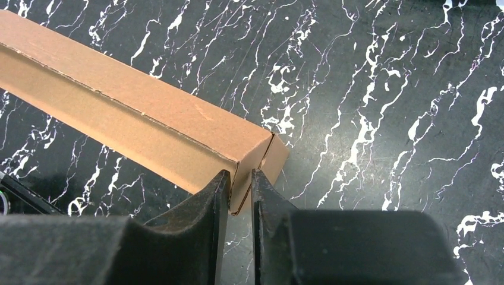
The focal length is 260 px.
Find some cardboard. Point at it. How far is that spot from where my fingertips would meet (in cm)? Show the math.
Where the fingertips would meet: pixel (238, 175), depth ≈ 14.9 cm
Cardboard: pixel (173, 133), depth ≈ 17.4 cm
Forward = object depth - fingertip depth = 17.4 - 14.9 = 2.5 cm
Right of the fingertips ≈ -4.5 cm
Down from the fingertips ≈ -2.6 cm
Straight-line distance = sqrt(forward^2 + right^2 + down^2) = sqrt(2.5^2 + (-4.5)^2 + (-2.6)^2) = 5.8 cm
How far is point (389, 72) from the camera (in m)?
0.33
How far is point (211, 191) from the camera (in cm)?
10.7
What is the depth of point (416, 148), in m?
0.32
